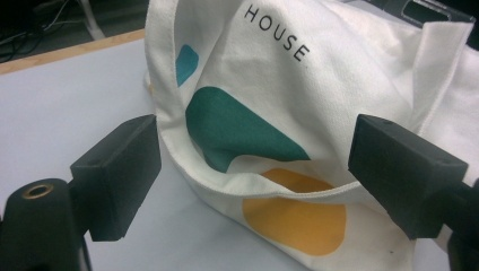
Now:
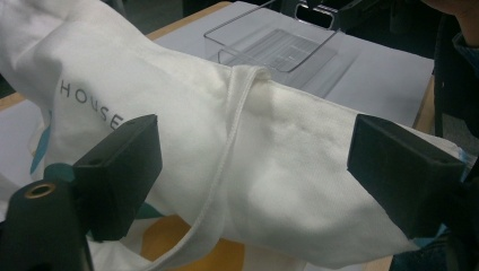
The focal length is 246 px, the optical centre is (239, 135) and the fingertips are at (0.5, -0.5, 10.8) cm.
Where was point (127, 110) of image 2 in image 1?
[312, 43]
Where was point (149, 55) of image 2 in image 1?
[326, 2]
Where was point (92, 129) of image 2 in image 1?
[263, 58]
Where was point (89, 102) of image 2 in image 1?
[272, 30]
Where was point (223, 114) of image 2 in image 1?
[398, 71]
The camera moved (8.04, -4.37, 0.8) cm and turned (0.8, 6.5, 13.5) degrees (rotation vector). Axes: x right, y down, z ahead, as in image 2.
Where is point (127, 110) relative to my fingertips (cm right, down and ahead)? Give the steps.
Match in image 1: (312, 43)
Lens distortion: small
With the camera's turn undone = (312, 43) rotated by (-0.8, -6.5, -13.5) degrees = (260, 38)
Parallax in x = 260 - 127 = 133 px
Pixels from centre = 260 - 239 = 21 px
Depth = (focal length × move right - pixels from centre × move ahead) / parallax = (246 × 8.04 - 21 × 0.8) / 133 = (1977.84 - 16.8) / 133 = 1961.04 / 133 = 14.7 cm
Right of the camera = (x - centre x) × depth / focal length = (127 - 239) × 14.7 / 246 = -6.7 cm
Down from the camera = (y - centre y) × depth / focal length = (110 - 135) × 14.7 / 246 = -1.5 cm
Offset = (right, down, depth) - fingertips = (-6.7, -1.5, 14.7) - (0.5, -0.5, 10.8) = (-7.2, -1.0, 3.9) cm
Would the fingertips close on that exact spot? no
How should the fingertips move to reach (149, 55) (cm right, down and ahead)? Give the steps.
Match in image 1: (326, 2)
Lens distortion: small
With the camera's turn undone = (326, 2) rotated by (-0.8, -6.5, -13.5) degrees = (264, -3)
Parallax in x = 264 - 149 = 115 px
Pixels from centre = 264 - 239 = 25 px
Depth = (focal length × move right - pixels from centre × move ahead) / parallax = (246 × 8.04 - 25 × 0.8) / 115 = (1977.84 - 20) / 115 = 1957.84 / 115 = 17.0 cm
Right of the camera = (x - centre x) × depth / focal length = (149 - 239) × 17.0 / 246 = -6.2 cm
Down from the camera = (y - centre y) × depth / focal length = (55 - 135) × 17.0 / 246 = -5.5 cm
Offset = (right, down, depth) - fingertips = (-6.2, -5.5, 17.0) - (0.5, -0.5, 10.8) = (-6.7, -5.0, 6.2) cm
Would the fingertips close on that exact spot? no
